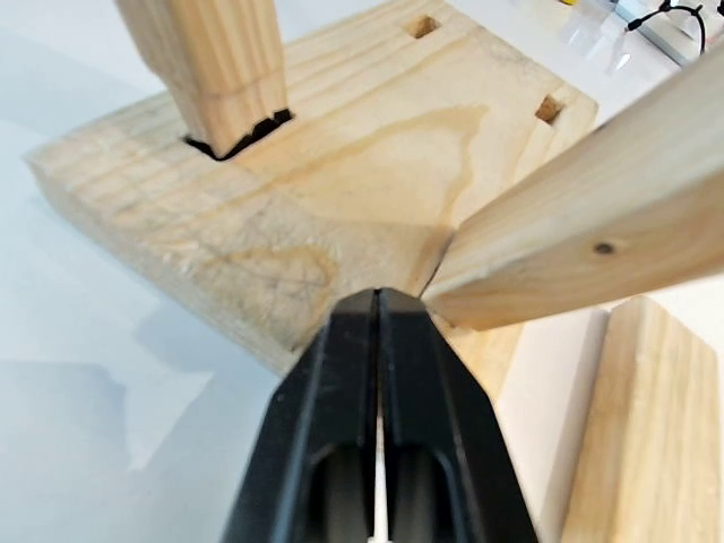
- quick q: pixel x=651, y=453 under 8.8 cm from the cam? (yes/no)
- no
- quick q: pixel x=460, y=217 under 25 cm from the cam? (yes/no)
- yes
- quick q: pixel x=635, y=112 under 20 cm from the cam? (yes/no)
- yes
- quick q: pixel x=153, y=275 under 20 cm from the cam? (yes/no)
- yes
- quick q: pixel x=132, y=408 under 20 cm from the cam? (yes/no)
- yes
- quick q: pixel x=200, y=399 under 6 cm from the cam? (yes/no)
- no
